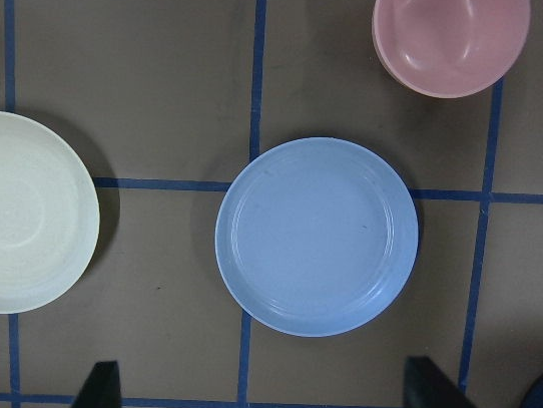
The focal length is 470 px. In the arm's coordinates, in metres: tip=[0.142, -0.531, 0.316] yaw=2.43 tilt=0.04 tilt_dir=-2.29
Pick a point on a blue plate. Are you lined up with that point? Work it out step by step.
Blue plate: at (317, 227)
Going straight down, the gripper lands at: (237, 235)
Error right in the picture ≈ 0.083 m
Error up in the picture ≈ 0.007 m
Picture right, in the arm's axes = (cos(yaw), sin(yaw)) = (cos(2.43), sin(2.43)) = (-0.757, 0.653)
Picture up, in the arm's axes = (-sin(yaw), cos(yaw)) = (-0.653, -0.757)
Move = error right * picture right + error up * picture up = 0.083 * (-0.757, 0.653) + 0.007 * (-0.653, -0.757) = (-0.067, 0.049) m
Goal = tip + move = (0.142, -0.531) + (-0.067, 0.049) = (0.075, -0.482) m
Distance to move = sqrt((-0.067)^2 + 0.049^2) = 0.083 m
Lined up (within 0.02 m)? 0.083 >= 0.02, so no
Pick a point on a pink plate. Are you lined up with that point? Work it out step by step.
Pink plate: at (450, 23)
Going straight down, the gripper lands at: (237, 235)
Error right in the picture ≈ 0.207 m
Error up in the picture ≈ 0.202 m
Picture right, in the arm's axes = (cos(yaw), sin(yaw)) = (cos(2.43), sin(2.43)) = (-0.757, 0.653)
Picture up, in the arm's axes = (-sin(yaw), cos(yaw)) = (-0.653, -0.757)
Move = error right * picture right + error up * picture up = 0.207 * (-0.757, 0.653) + 0.202 * (-0.653, -0.757) = (-0.289, -0.018) m
Goal = tip + move = (0.142, -0.531) + (-0.289, -0.018) = (-0.147, -0.549) m
Distance to move = sqrt((-0.289)^2 + (-0.018)^2) = 0.290 m
Lined up (within 0.02 m)? 0.290 >= 0.02, so no
